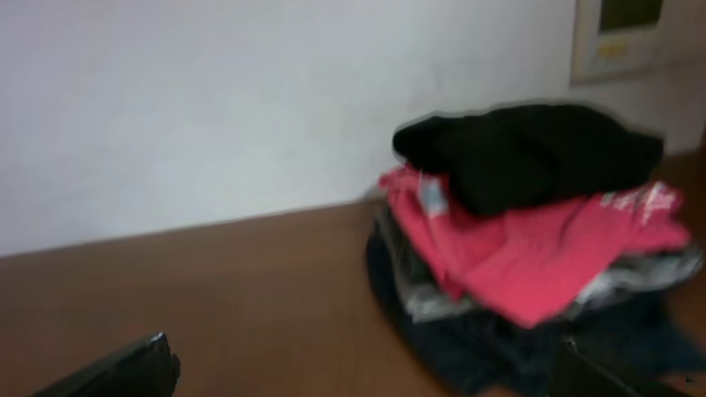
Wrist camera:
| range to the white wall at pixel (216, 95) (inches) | 23 |
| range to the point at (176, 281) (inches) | 21 |
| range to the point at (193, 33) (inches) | 21 |
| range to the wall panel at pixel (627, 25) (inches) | 21 |
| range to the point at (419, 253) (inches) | 14 |
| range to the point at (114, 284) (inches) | 21 |
